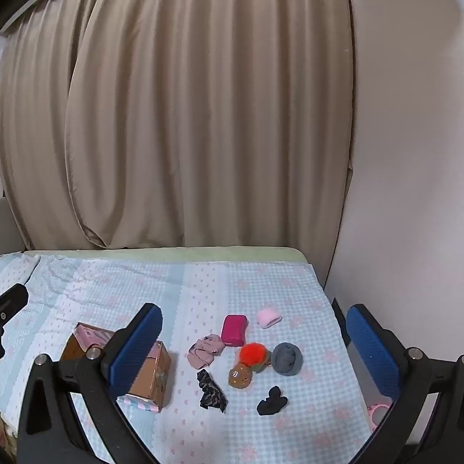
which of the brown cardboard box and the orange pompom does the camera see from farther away Probably the orange pompom.
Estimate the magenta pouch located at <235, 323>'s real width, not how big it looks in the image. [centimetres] About 6.8 cm across.
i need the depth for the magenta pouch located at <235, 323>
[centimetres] Approximately 62.3 cm.
